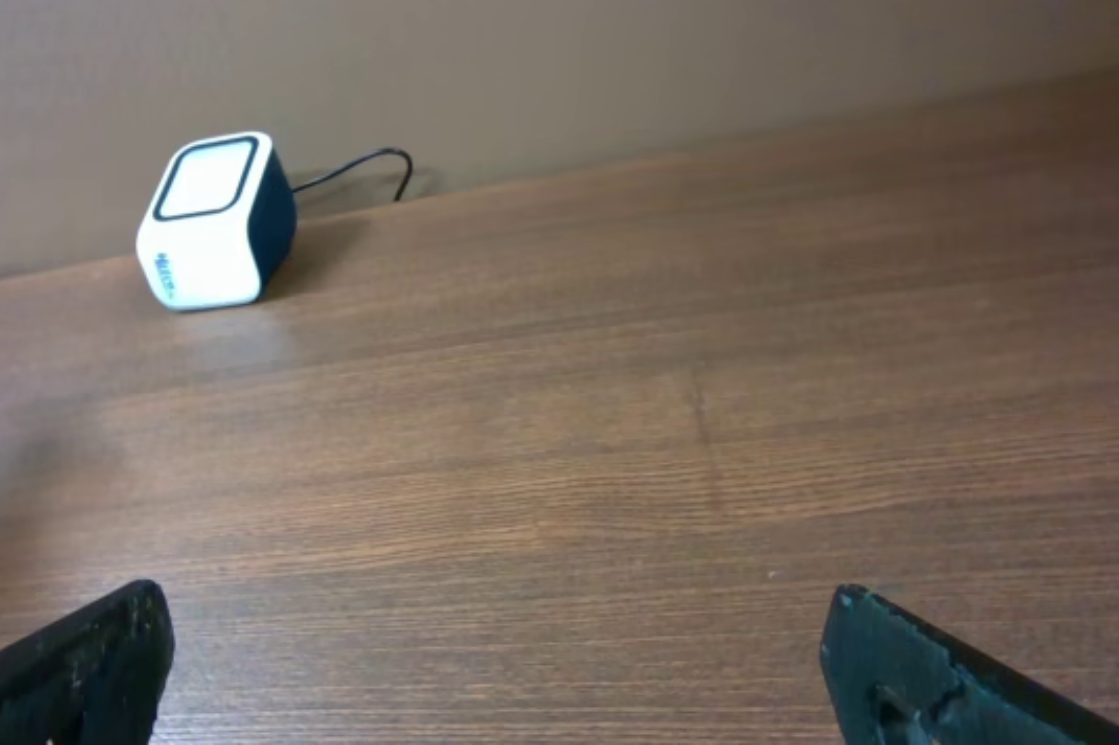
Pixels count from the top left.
1. How wide is the white barcode scanner, so I know how far to open the claw? Report lengths in metres. Tell me briefly.
The physical width of the white barcode scanner comes out to 0.114 meters.
2. What's the distance to the white barcode scanner from the camera position? Report lengths in metres. Tell me briefly.
From the viewpoint of this photo, the white barcode scanner is 0.468 meters away.
